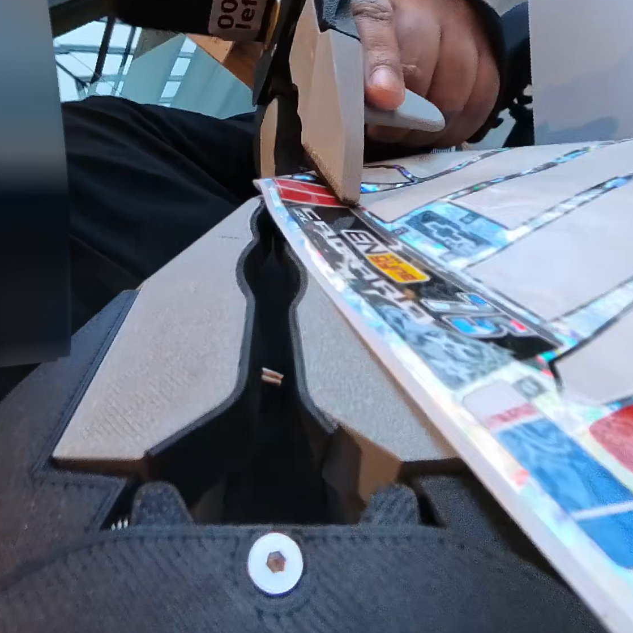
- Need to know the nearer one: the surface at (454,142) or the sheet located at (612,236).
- The sheet located at (612,236).
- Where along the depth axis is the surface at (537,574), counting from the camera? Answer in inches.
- 2.2 in.
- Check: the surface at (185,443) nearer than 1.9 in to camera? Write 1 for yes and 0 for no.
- 0
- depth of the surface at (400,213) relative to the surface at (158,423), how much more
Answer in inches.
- 2.2 in.
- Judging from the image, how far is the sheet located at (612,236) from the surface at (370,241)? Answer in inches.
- 2.1 in.
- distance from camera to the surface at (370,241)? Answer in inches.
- 4.5 in.
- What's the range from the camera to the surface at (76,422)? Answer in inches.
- 2.7 in.
